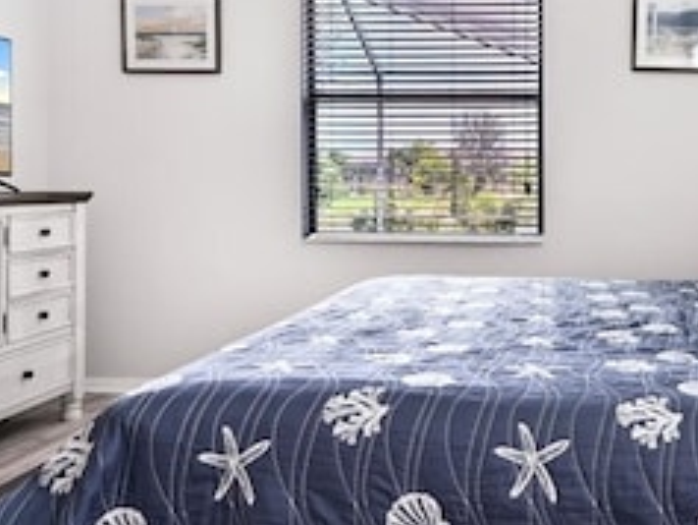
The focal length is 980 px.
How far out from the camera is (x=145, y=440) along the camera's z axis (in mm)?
1507

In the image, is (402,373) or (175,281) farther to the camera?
(175,281)

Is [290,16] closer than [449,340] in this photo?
No

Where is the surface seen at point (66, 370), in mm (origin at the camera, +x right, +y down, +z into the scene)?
(-1240, 476, 4414)

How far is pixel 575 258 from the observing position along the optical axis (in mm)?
4621

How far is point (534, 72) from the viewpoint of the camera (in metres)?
4.64

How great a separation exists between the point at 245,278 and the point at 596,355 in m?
3.13

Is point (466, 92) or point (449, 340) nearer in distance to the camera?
point (449, 340)

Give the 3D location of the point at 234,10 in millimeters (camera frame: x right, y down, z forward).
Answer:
(-551, -1225, 4833)

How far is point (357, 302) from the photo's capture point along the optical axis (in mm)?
2787

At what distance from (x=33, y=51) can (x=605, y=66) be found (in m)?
2.75

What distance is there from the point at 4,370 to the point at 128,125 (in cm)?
153

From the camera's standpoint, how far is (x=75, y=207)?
446cm

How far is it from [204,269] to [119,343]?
58cm

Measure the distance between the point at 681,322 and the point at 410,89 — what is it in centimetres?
265

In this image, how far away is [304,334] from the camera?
212cm

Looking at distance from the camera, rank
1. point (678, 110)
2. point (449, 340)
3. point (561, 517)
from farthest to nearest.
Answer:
point (678, 110), point (449, 340), point (561, 517)

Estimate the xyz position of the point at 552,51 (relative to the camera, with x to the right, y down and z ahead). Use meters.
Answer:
(0.96, -0.99, 4.60)

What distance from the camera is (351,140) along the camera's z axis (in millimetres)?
4830

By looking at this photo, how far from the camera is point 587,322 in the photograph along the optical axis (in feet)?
7.84

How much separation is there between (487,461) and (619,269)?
3324 millimetres

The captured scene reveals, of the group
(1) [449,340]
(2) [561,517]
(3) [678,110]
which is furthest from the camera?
(3) [678,110]

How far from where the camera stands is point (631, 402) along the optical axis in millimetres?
1486
